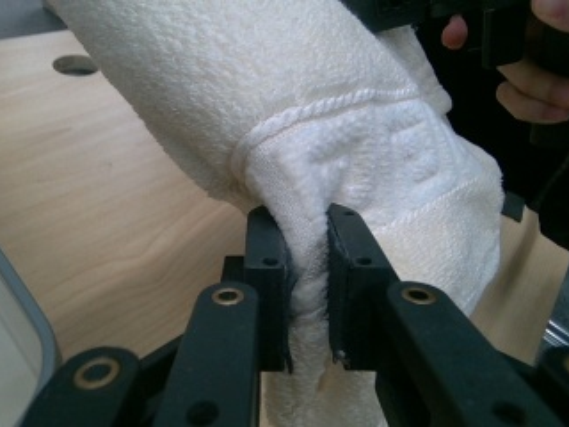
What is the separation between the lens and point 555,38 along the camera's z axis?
19.4 cm

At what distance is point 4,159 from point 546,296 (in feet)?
1.53

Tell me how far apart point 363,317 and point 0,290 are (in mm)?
171

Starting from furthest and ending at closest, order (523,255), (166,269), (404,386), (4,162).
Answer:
(523,255) → (4,162) → (166,269) → (404,386)

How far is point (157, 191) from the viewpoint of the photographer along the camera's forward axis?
317 millimetres

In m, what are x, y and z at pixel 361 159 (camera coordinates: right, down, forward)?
(0.024, -0.017, 0.121)

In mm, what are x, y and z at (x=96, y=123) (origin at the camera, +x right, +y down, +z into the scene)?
(-179, -86, 358)

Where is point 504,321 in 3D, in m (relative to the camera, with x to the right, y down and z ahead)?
(0.170, 0.083, 0.308)

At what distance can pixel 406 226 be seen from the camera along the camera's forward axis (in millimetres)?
127

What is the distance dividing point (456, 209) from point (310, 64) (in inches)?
3.01

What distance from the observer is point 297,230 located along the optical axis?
0.314ft

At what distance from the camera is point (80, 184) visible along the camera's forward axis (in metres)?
0.30

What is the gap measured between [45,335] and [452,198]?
156 mm

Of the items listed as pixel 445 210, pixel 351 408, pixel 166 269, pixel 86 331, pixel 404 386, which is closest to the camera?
pixel 404 386

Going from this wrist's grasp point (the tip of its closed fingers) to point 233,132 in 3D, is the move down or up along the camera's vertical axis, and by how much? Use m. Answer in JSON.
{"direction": "up", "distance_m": 0.028}

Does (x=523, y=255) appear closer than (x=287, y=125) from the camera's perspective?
No

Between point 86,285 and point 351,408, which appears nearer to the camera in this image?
point 351,408

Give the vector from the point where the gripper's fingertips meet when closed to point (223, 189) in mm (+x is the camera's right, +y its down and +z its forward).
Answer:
(-23, -15, 9)

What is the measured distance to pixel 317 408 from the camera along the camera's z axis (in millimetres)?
96

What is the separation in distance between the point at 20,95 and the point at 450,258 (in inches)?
16.19

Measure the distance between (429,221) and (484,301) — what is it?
22.4 cm

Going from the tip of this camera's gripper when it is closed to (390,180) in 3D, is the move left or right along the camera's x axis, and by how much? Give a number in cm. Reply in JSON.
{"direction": "right", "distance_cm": 3.2}

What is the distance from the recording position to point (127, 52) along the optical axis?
0.311 feet

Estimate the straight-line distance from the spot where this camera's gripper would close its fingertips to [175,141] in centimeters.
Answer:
4.7

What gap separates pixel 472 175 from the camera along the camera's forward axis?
15.7 centimetres

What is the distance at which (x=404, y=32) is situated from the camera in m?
0.20

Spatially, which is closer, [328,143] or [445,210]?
[328,143]
